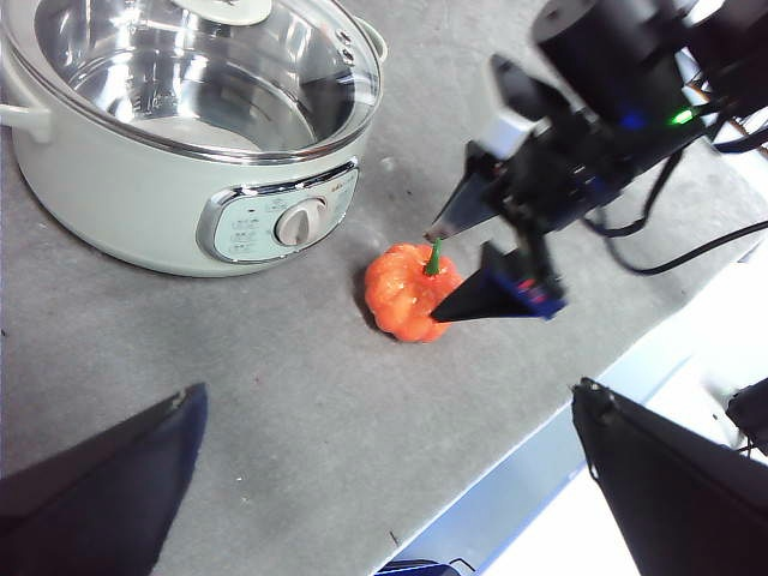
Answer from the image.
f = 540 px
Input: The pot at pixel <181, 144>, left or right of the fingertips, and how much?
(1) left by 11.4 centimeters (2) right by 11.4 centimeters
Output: (1) left by 11.4 centimeters
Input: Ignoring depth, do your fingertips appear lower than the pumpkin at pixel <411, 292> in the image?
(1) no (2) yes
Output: (2) yes
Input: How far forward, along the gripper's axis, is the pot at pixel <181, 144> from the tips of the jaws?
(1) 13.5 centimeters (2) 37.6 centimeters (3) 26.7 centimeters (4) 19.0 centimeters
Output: (4) 19.0 centimeters
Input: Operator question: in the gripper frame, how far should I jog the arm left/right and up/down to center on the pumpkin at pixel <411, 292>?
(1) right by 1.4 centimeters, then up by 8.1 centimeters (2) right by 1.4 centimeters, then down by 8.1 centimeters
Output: (2) right by 1.4 centimeters, then down by 8.1 centimeters
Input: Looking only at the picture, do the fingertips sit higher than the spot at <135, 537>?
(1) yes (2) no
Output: (1) yes
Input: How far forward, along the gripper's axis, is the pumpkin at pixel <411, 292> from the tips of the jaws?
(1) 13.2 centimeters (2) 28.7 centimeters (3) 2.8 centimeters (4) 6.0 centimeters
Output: (2) 28.7 centimeters
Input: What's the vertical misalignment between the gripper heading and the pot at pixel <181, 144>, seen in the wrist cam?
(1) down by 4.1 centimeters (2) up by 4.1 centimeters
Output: (2) up by 4.1 centimeters
